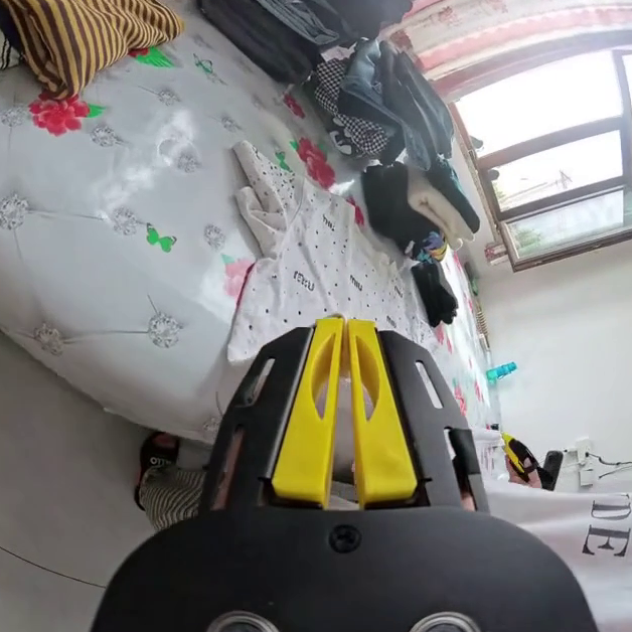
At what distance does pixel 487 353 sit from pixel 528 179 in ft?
5.004

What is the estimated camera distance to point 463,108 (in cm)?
151.6

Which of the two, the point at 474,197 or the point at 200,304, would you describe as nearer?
the point at 200,304

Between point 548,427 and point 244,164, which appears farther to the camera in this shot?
point 548,427

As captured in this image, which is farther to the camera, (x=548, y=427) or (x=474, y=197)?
(x=474, y=197)

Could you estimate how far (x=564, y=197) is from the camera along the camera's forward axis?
5.578ft

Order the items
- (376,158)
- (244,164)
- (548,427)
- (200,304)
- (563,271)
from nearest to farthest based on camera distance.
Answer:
(200,304) → (244,164) → (376,158) → (548,427) → (563,271)

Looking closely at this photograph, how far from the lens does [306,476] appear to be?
0.208 ft

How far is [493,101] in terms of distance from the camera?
1390 mm

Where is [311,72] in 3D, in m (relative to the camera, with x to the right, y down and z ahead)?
(-0.030, -0.616, 0.567)

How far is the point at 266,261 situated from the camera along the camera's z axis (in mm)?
399

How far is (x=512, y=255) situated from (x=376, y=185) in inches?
68.06

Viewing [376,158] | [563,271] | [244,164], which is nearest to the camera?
[244,164]

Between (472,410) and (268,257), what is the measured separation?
1.290 m

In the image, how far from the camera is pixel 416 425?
0.073 m

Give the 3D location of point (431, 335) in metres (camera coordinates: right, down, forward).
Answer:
(0.393, 0.067, 0.915)

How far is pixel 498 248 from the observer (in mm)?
2038

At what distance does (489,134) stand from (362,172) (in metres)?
1.654

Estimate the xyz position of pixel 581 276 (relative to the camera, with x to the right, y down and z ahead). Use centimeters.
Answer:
(214.9, -33.9, 164.9)

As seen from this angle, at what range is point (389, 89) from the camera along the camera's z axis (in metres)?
0.496

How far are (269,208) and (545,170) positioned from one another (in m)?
2.520

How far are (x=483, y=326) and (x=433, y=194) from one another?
1.707m

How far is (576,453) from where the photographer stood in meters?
1.166
